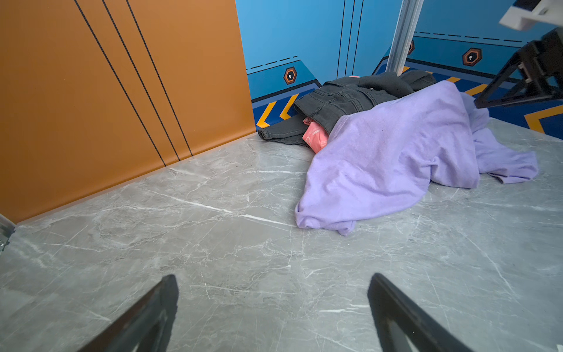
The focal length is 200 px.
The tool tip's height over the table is 197 mm.
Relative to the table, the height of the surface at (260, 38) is 210 mm.
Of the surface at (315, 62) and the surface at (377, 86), the surface at (377, 86) is lower.
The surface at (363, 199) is 21 mm above the table.
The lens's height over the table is 297 mm.
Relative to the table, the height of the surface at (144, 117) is 112 mm.
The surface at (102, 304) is 0 mm above the table.
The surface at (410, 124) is 110 mm above the table.
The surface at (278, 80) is 107 mm above the table.
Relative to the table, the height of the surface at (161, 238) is 0 mm.
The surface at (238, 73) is 149 mm above the table.
